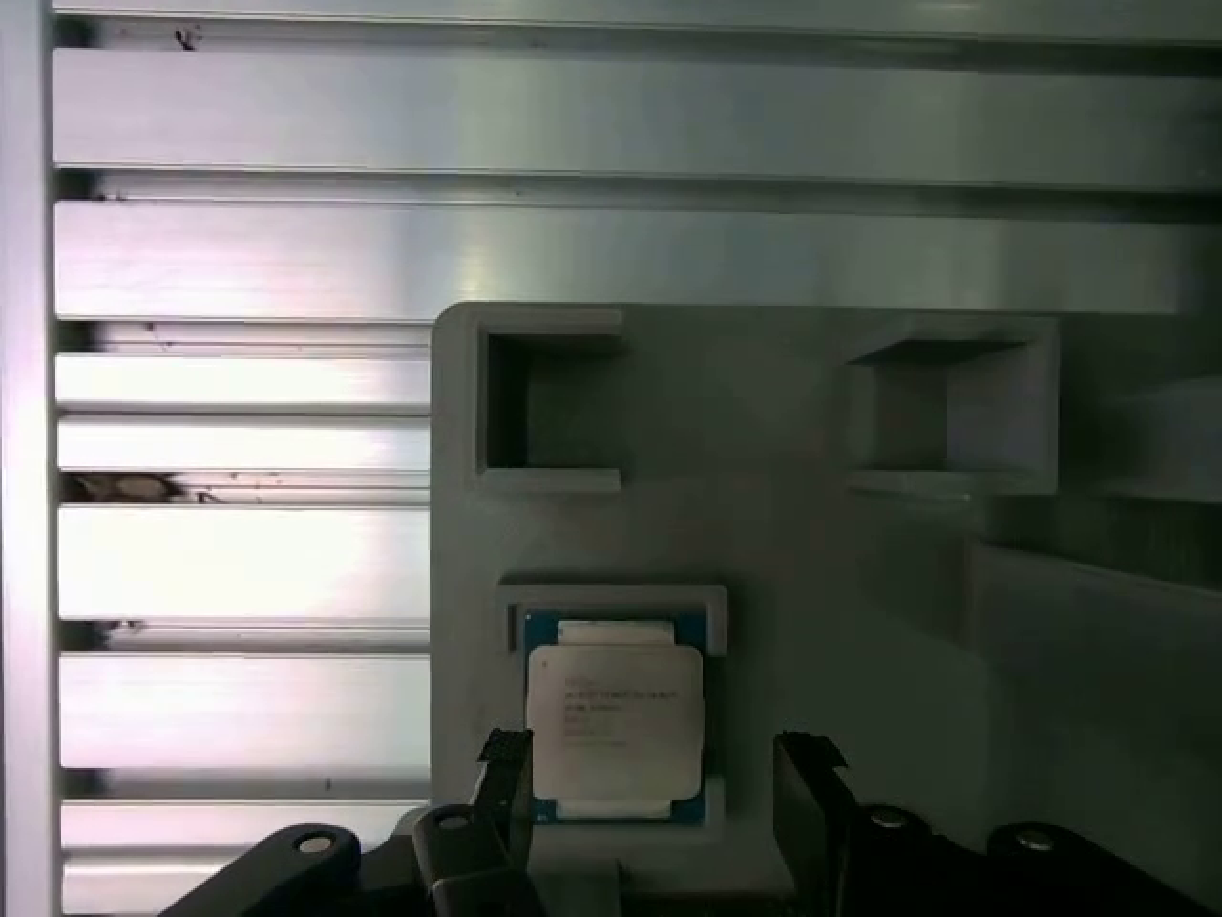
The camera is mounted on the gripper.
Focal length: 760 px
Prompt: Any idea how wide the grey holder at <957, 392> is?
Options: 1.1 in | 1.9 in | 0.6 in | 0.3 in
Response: 1.9 in

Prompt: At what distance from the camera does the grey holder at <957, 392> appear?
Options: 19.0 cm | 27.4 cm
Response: 19.0 cm

